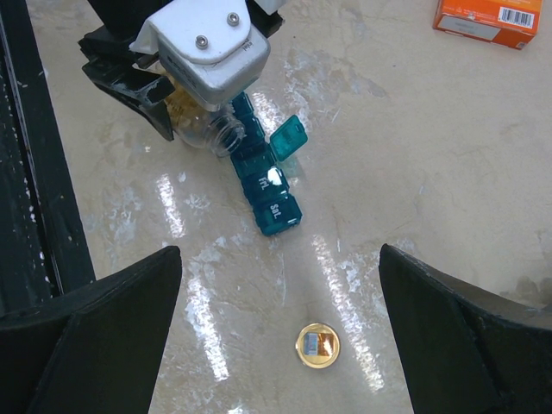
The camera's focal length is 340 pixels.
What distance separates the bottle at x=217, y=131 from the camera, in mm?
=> 289
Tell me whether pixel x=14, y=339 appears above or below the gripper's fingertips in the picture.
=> below
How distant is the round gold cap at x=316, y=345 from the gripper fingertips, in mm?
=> 171
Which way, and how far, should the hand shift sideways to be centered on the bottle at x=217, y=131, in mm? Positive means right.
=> -54
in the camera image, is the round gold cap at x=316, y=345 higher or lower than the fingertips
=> lower
